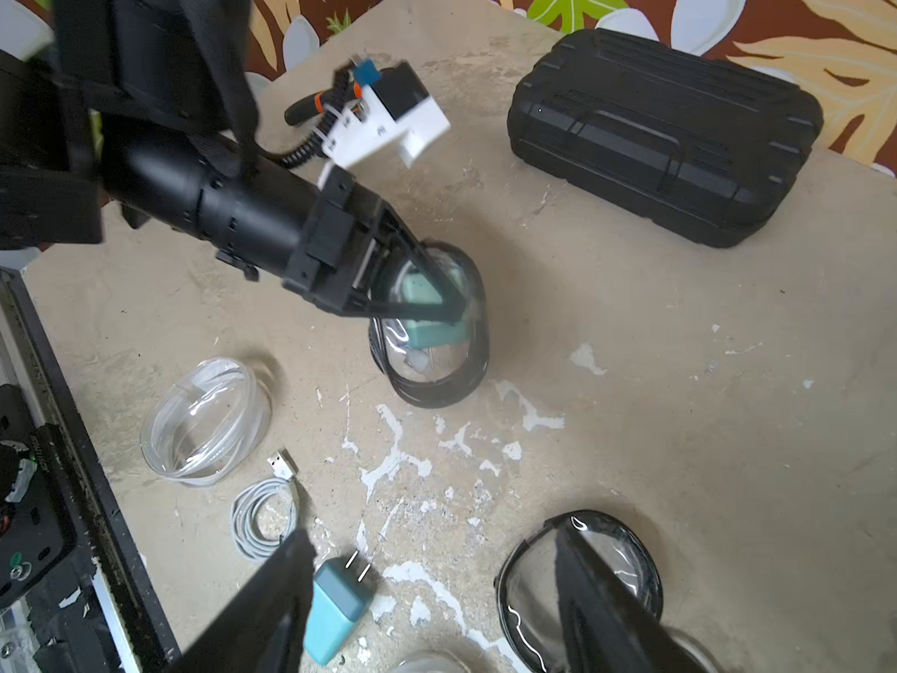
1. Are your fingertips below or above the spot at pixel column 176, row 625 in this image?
Above
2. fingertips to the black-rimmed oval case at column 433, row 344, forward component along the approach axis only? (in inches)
Roughly 6.1 in
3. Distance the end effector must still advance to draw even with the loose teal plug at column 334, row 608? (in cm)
Roughly 8.9 cm
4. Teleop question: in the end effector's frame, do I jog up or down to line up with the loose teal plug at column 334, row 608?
Down
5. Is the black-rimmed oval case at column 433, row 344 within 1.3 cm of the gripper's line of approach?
Nope
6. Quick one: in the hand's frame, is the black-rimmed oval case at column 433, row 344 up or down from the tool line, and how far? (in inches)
1.0 in down
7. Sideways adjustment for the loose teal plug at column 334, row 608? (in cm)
6.7 cm to the left
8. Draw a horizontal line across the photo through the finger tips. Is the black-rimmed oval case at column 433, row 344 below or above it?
Above
